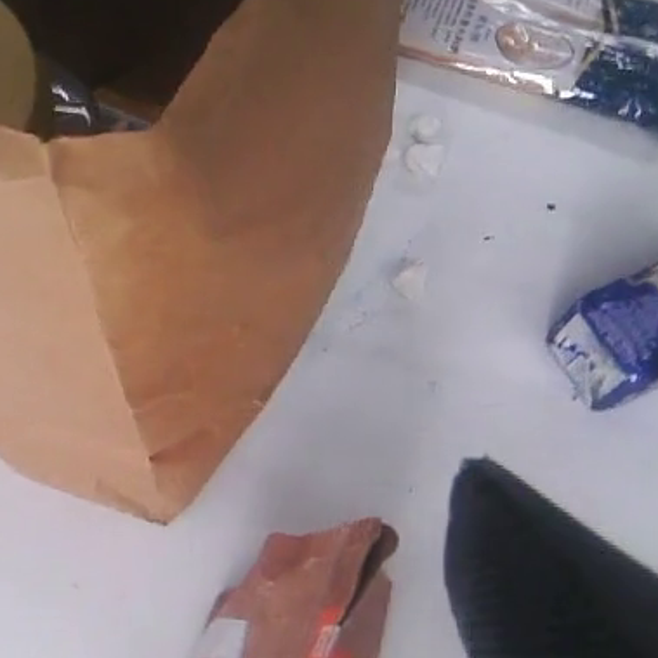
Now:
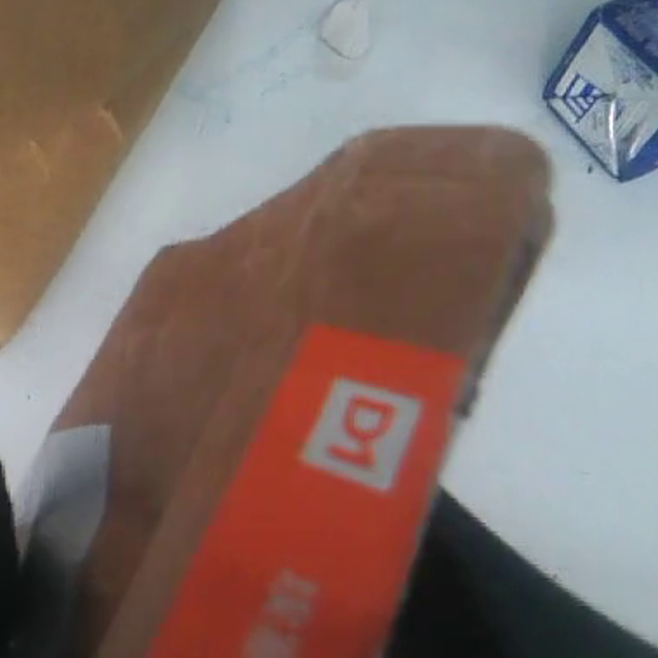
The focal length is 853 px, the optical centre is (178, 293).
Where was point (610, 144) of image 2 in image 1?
[586, 385]
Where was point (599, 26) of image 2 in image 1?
[578, 316]
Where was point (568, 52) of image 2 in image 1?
[561, 320]
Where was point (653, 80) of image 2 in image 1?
[609, 361]
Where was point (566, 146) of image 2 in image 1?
[560, 378]
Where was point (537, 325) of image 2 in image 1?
hidden
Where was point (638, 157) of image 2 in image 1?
[604, 398]
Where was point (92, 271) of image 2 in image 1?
[233, 459]
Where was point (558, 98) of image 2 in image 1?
[555, 344]
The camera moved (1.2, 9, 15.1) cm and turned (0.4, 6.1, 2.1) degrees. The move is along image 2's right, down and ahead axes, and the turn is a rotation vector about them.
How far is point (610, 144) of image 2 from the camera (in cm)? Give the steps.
Match in image 1: (586, 385)
Lens distortion: small
With the camera's turn undone = (586, 385) rotated by (-0.4, -6.1, -2.1) degrees = (483, 374)
Disparity in y = 374 - 144 = 230 px
Pixels from centre = 374 - 293 = 81 px
Depth = (focal length × move down - pixels from centre × move ahead) / disparity = (853 × 9 - 81 × 15.1) / 230 = (7677 - 1223.1) / 230 = 6453.9 / 230 = 28.1 cm
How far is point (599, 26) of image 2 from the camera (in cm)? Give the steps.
Match in image 1: (578, 316)
Lens distortion: small
With the camera's turn undone = (578, 316) rotated by (-0.4, -6.1, -2.1) degrees = (473, 308)
Disparity in y = 308 - 26 = 282 px
Pixels from centre = 308 - 293 = 15 px
Depth = (focal length × move down - pixels from centre × move ahead) / disparity = (853 × 9 - 15 × 15.1) / 282 = (7677 - 226.5) / 282 = 7450.5 / 282 = 26.4 cm
